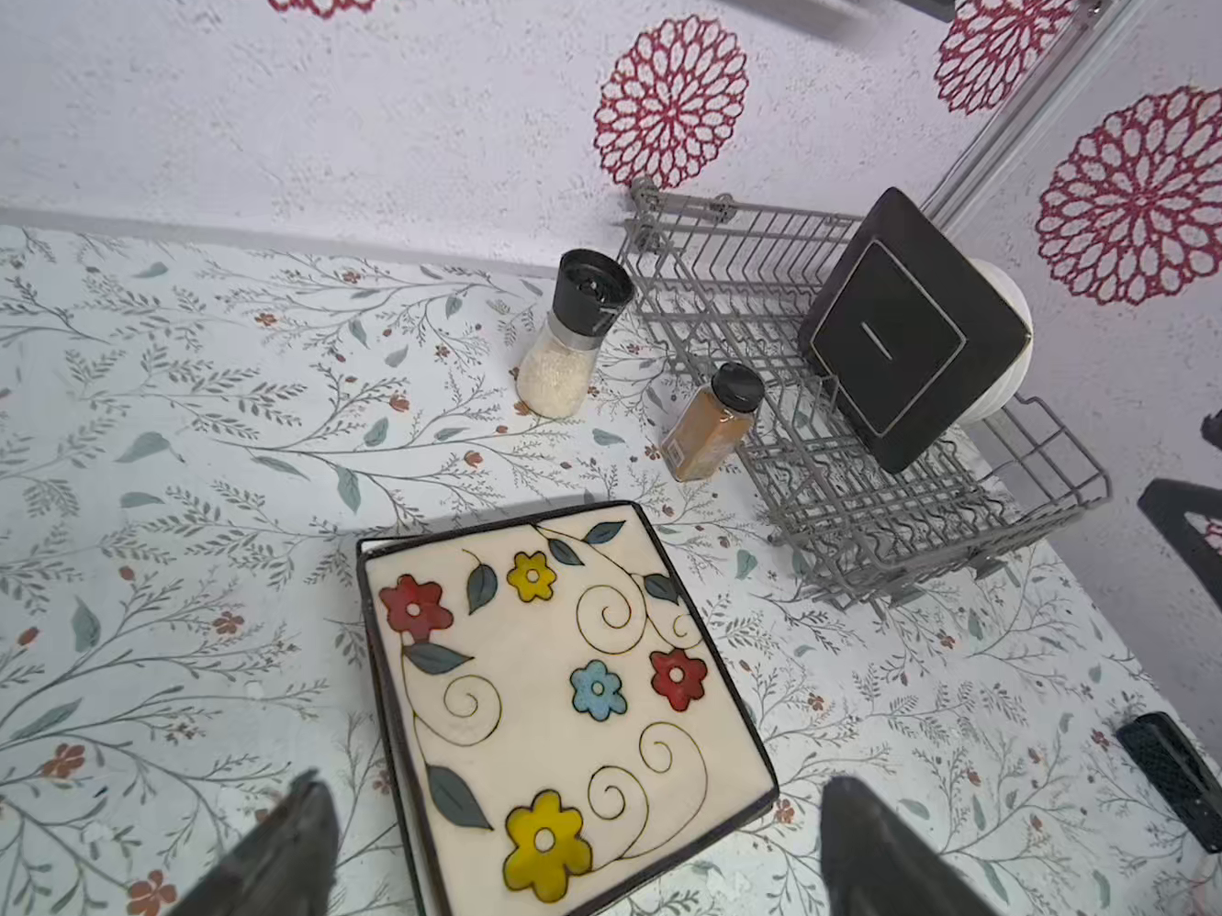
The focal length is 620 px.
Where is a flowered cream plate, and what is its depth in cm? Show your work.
Position in the image: (568, 709)
Opposite edges: (391, 762), (737, 695)
Size in pixels = √((737 − 391)² + (762 − 695)²) = 352 px
Real size ≈ 21.9 cm
Distance = focal length × real size / size in pixels = 620 × 21.9 / 352 = 38.6 cm
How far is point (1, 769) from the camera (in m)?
0.295
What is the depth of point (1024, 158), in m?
0.786
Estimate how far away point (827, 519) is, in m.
0.605
